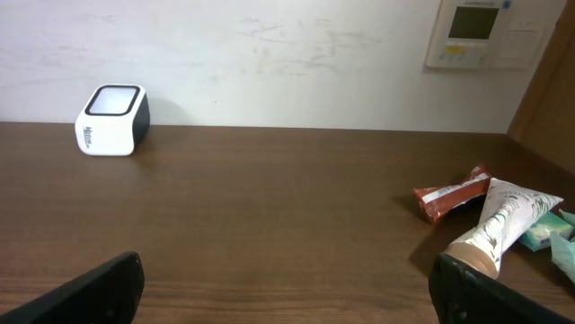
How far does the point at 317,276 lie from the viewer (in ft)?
0.975

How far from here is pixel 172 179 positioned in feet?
1.442

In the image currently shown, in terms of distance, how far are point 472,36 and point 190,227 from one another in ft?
1.940

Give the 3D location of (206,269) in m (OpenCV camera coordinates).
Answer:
(-0.081, 0.111, 0.298)

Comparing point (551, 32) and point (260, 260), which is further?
point (551, 32)

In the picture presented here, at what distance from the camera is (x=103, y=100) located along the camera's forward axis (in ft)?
1.659

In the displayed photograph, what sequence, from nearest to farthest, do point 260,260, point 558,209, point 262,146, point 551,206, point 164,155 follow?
1. point 260,260
2. point 551,206
3. point 558,209
4. point 164,155
5. point 262,146

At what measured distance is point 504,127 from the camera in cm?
65.5

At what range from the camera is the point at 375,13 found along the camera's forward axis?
0.528m

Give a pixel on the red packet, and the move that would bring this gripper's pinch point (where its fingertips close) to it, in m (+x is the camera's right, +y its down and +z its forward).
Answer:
(453,194), offset (0.224, 0.010, 0.291)

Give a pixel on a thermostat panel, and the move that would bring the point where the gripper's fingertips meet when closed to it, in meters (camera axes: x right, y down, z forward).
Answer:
(482, 32), offset (0.368, -0.273, 0.443)

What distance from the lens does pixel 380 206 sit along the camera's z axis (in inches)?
15.97

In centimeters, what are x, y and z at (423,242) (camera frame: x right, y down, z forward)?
(16.6, 9.8, 34.8)

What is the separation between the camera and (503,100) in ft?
2.040

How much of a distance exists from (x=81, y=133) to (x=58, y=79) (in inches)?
7.18

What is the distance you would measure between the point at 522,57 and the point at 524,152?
0.189m

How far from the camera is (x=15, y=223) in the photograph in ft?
1.126

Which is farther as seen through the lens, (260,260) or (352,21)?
(352,21)

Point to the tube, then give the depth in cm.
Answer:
(499, 224), 30.6 cm

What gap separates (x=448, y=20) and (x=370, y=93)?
7.24 inches
